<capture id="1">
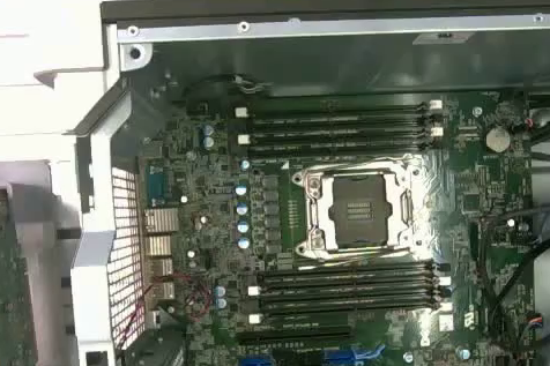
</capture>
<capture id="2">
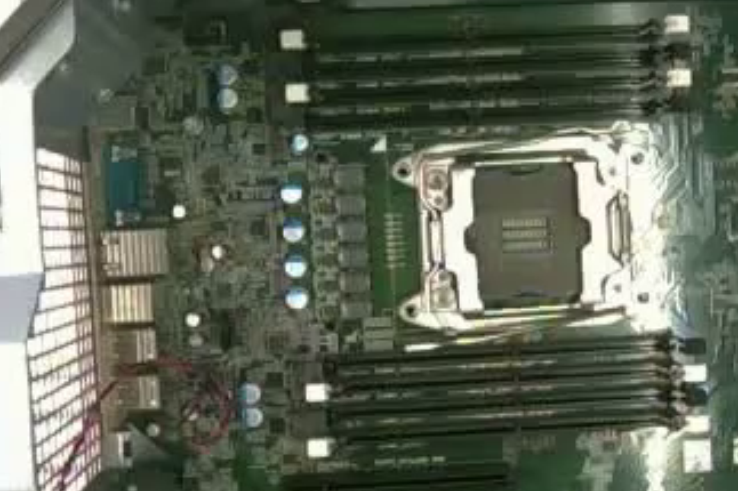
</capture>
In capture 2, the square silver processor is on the right.
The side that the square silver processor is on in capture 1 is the right.
